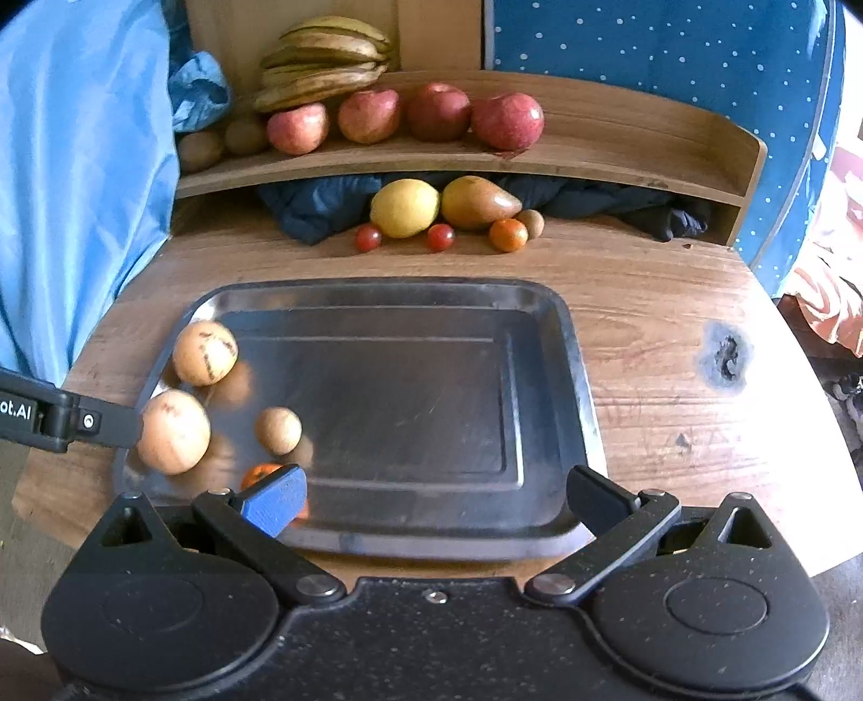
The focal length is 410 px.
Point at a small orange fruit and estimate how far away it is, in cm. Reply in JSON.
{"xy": [507, 234], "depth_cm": 32.6}
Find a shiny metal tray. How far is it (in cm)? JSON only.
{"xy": [442, 403], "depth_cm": 24.2}
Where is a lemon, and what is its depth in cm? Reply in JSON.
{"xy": [405, 205], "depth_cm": 32.4}
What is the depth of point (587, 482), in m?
0.113
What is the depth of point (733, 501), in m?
0.076
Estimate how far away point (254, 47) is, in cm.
31.7
